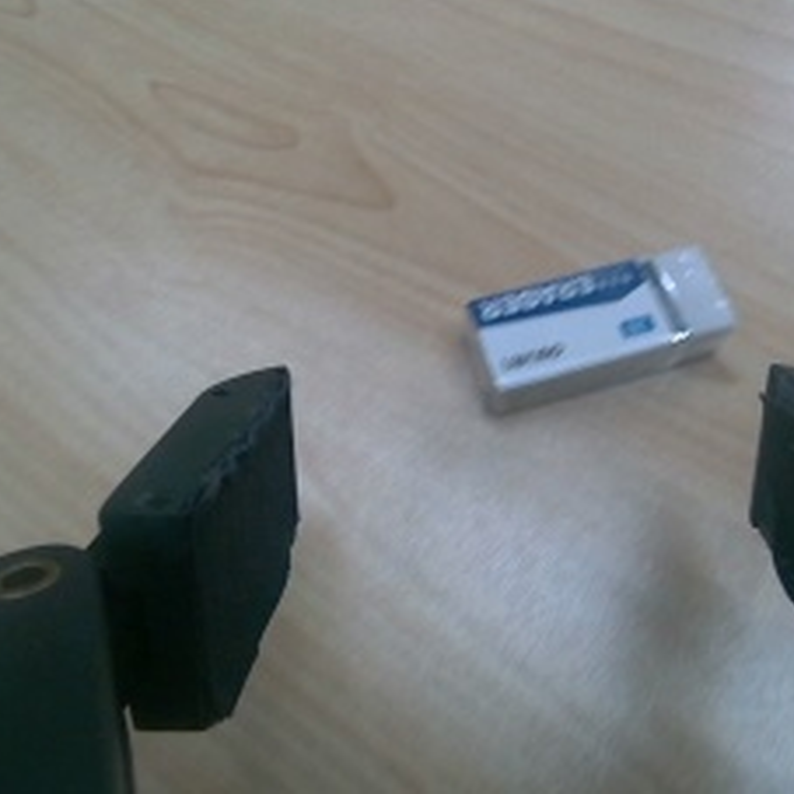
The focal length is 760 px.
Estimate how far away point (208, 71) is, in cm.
16.5
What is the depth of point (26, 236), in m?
0.145
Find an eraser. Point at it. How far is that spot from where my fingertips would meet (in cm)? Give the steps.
Where the fingertips would meet: at (520, 432), depth ≈ 11.2 cm
Eraser: at (596, 327), depth ≈ 12.7 cm
Forward = object depth − fingertip depth = 12.7 − 11.2 = 1.5 cm
Right of the fingertips ≈ 1.4 cm
Down from the fingertips ≈ -1.6 cm
Total distance = √(forward² + right² + down²) = √(1.5² + 1.4² + (-1.6)²) = 2.6 cm
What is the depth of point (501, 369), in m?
0.125
